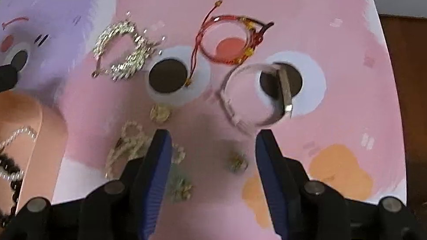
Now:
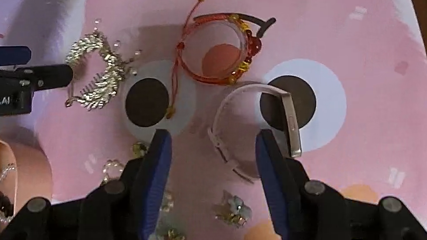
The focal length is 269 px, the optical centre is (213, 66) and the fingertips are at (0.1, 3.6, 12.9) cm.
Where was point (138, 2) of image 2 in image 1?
[165, 1]
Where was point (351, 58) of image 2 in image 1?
[330, 53]
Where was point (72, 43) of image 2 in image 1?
[104, 27]
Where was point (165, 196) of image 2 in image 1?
[177, 150]
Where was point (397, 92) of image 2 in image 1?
[366, 79]
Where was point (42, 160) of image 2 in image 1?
[59, 123]
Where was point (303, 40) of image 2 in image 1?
[294, 38]
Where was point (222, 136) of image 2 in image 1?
[229, 102]
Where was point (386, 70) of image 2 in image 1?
[358, 63]
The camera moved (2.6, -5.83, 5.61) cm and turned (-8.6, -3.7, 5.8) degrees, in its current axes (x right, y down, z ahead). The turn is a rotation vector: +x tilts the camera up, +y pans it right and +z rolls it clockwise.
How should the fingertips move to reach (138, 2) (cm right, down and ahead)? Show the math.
Match in image 1: (165, 1)
Lens distortion: small
With the camera's turn undone = (165, 1) rotated by (8.6, 3.7, -5.8) degrees = (172, -38)
Shift in y = -38 - 2 = -40 px
Pixels from centre = -38 - 66 = -104 px
Depth = (focal length · move down - pixels from centre · move ahead) / shift = (269 · (-5.83) - (-104) · 5.61) / (-40) = (-1568.27 - (-583.44)) / (-40) = -984.83 / (-40) = 24.6 cm
Right of the camera ≈ -7.2 cm
Down from the camera ≈ -6.2 cm
Offset = (right, down, depth) - fingertips = (-7.2, -6.2, 24.6) - (0.1, 3.6, 12.9) = (-7.3, -9.8, 11.7) cm
Between the fingers? no
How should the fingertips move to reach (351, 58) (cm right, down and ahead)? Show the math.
Match in image 1: (330, 53)
Lens distortion: significant, but it mostly cancels in the depth
With the camera's turn undone = (330, 53) rotated by (8.6, 3.7, -5.8) degrees = (350, -3)
Shift in y = -3 - 58 = -61 px
Pixels from centre = -3 - 66 = -69 px
Depth = (focal length · move down - pixels from centre · move ahead) / shift = (269 · (-5.83) - (-69) · 5.61) / (-61) = (-1568.27 - (-387.09)) / (-61) = -1181.18 / (-61) = 19.4 cm
Right of the camera ≈ 11.1 cm
Down from the camera ≈ -0.7 cm
Offset = (right, down, depth) - fingertips = (11.1, -0.7, 19.4) - (0.1, 3.6, 12.9) = (11.0, -4.3, 6.5) cm
Between the fingers? no
